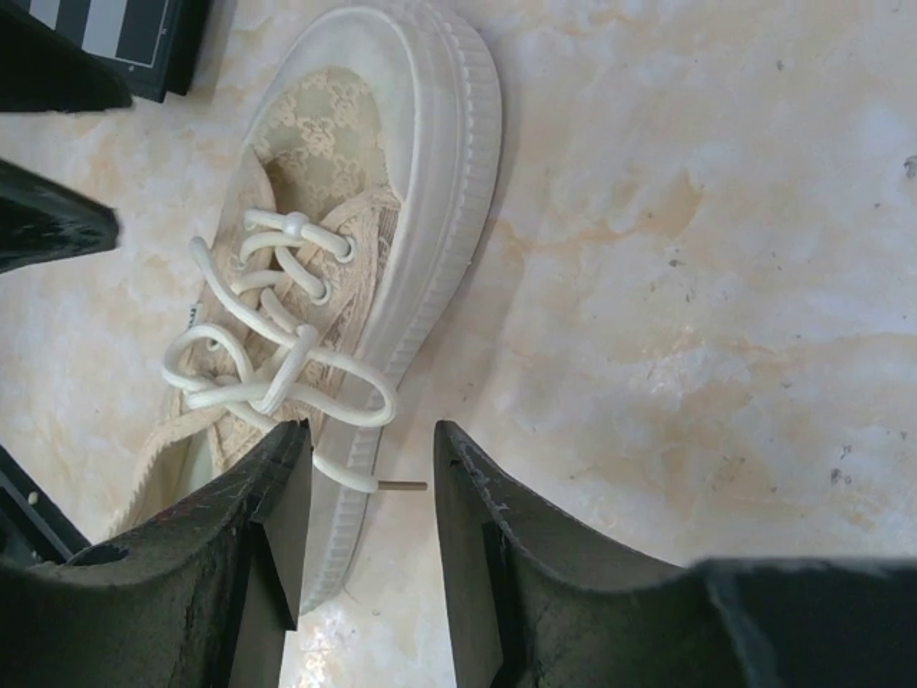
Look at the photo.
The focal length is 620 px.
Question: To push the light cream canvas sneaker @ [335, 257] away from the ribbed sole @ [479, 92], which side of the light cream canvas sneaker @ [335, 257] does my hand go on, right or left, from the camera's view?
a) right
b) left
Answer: a

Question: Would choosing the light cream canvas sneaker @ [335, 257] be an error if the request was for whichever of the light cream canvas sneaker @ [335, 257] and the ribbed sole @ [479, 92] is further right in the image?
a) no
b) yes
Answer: b

